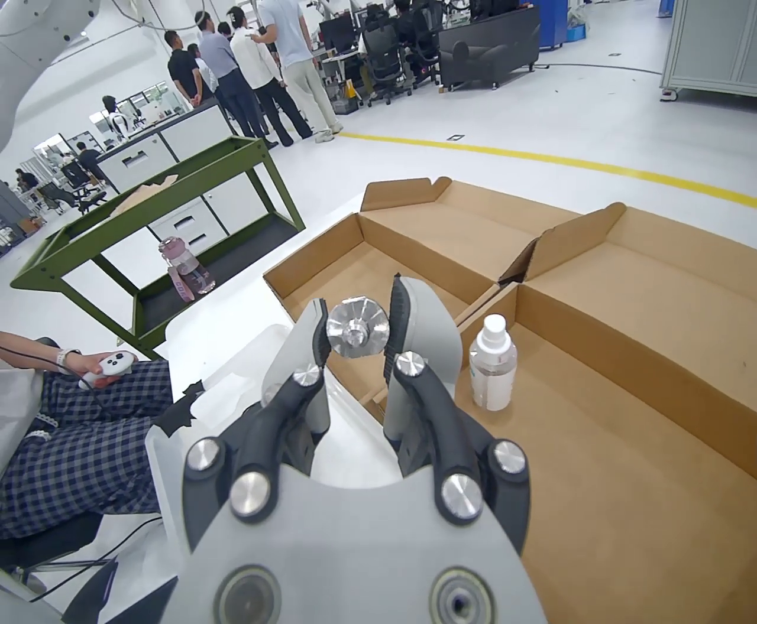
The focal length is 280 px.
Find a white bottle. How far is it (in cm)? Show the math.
Position in the image: (492, 350)
Edge pixels: (469, 362), (516, 362)
Size in pixels = 516 - 469 = 47 px
Actual size: about 3.9 cm
Distance = focal length * actual size / size in pixels = 280 * 3.9 / 47 = 23.2 cm
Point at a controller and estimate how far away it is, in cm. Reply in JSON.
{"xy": [119, 363], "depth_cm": 61.3}
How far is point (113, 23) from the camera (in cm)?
393.4
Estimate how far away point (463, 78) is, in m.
3.168
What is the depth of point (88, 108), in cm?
413.5
